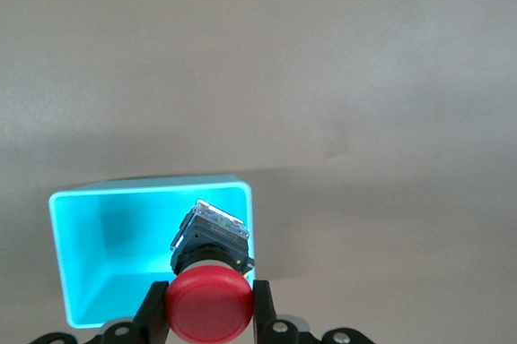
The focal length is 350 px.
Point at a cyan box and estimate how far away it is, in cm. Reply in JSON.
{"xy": [115, 227], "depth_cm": 32.0}
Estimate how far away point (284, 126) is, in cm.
31.1
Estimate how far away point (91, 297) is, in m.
0.29
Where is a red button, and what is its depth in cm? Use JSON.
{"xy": [208, 297], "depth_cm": 13.9}
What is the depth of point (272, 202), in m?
0.32
